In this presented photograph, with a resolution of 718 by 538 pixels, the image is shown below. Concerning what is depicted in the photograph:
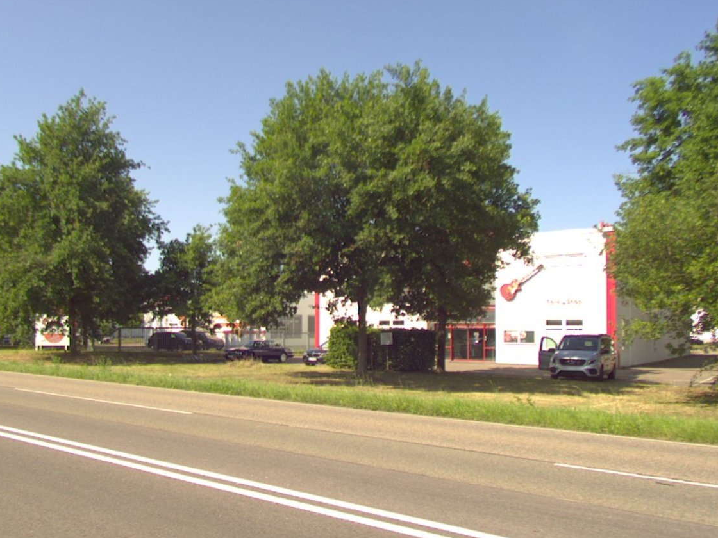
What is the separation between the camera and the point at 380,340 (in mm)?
31791

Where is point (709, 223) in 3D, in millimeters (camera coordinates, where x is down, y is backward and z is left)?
(-1047, -17117, -8479)

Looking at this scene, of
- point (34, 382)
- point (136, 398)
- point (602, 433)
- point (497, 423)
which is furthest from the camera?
point (34, 382)

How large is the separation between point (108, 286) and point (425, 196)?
64.0 feet

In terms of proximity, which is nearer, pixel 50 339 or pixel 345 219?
pixel 345 219

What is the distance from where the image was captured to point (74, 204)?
3105 centimetres

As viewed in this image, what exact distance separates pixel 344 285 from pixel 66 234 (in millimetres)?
16444

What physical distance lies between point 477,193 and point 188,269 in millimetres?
20104

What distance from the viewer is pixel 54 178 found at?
1283 inches

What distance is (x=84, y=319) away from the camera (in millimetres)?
37257

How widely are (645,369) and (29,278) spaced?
32.9 m

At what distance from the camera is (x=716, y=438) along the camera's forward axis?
937cm

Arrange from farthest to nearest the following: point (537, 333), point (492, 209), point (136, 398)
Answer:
point (537, 333) → point (492, 209) → point (136, 398)

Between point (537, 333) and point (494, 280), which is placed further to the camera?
point (537, 333)

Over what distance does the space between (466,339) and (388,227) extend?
28436 mm

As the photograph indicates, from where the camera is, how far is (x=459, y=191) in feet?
66.3

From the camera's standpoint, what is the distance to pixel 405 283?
23.0 m

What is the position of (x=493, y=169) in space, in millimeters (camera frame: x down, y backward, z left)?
(-3111, -21750, -4268)

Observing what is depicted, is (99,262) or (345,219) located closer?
(345,219)

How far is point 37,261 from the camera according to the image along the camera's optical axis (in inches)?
1175

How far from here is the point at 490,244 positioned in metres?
22.1

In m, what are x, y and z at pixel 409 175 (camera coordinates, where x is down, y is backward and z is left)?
(-2.54, -18.40, -1.38)

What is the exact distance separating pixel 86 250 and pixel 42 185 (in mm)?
4973
